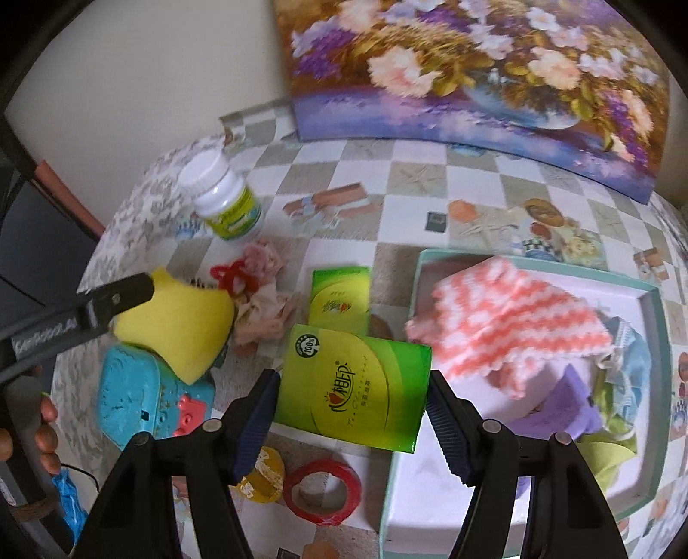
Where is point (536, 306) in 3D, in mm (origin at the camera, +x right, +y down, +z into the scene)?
(143, 3, 164)

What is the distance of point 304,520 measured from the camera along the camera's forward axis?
0.15m

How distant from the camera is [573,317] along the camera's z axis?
0.14 m

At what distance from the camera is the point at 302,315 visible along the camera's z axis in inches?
8.86

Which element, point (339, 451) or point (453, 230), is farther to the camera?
point (453, 230)

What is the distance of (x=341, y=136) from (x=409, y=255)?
0.22 meters

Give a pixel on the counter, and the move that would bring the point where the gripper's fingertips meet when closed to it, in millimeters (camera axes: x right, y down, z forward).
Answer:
(412, 181), offset (69, -172, 135)

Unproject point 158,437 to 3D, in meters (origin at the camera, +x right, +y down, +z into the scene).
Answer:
(-0.133, 0.093, 0.130)

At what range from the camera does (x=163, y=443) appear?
6.3 centimetres

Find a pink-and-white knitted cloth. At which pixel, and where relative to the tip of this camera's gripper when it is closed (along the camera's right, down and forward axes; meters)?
(508, 323), offset (0.117, -0.022, 0.041)

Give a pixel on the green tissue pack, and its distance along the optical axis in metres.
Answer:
(353, 391), 0.102 metres

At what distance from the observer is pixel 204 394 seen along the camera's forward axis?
0.630 ft

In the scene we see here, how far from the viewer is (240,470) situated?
0.06m

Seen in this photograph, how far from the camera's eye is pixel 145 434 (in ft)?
0.20

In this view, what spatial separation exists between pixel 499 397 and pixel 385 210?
0.658ft

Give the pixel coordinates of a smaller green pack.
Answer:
(339, 296)

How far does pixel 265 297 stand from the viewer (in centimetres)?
21.1

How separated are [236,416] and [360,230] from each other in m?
0.21

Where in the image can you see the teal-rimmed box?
(653, 344)

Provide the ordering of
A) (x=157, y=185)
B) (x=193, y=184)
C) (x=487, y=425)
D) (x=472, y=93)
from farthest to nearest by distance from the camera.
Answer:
(x=157, y=185)
(x=472, y=93)
(x=193, y=184)
(x=487, y=425)

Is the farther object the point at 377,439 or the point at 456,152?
the point at 456,152

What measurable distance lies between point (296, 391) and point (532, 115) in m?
0.39
